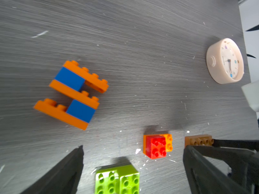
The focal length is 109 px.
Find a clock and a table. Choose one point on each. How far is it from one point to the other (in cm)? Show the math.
Clock: pixel (225, 60), depth ≈ 32.4 cm
Table: pixel (141, 50), depth ≈ 23.7 cm
Offset in the image plane ≈ 26.1 cm
Depth offset = 32.4 − 23.7 = 8.7 cm
Straight-line distance = √(offset in the image plane² + depth offset²) = √(26.1² + 8.7²) = 27.5 cm
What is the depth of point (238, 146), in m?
0.165
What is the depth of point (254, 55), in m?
0.494
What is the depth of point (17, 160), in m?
0.137
